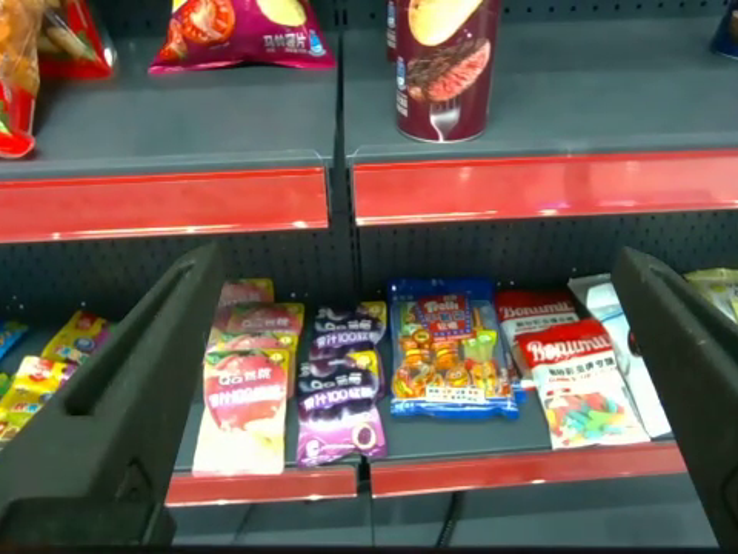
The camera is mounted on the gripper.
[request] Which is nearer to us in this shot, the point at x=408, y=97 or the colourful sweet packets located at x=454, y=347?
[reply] The point at x=408, y=97
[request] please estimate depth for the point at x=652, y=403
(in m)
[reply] ~0.623 metres
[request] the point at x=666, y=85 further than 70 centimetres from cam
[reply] No
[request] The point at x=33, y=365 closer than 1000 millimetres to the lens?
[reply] Yes
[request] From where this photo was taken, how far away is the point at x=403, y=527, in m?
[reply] ~0.916 metres
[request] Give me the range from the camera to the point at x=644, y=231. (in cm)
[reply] ~75.5 centimetres
